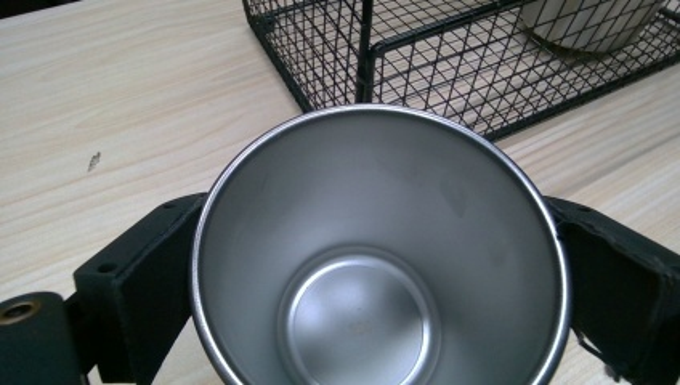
The 3D distance between the point at (531,87) and the point at (145,207) comes to 27.5 centimeters.
Ranking the point at (416,97) and the point at (206,180) by depth, the farther comes out as the point at (416,97).
The estimated depth of the point at (531,87) from the camera is 25.5 centimeters.
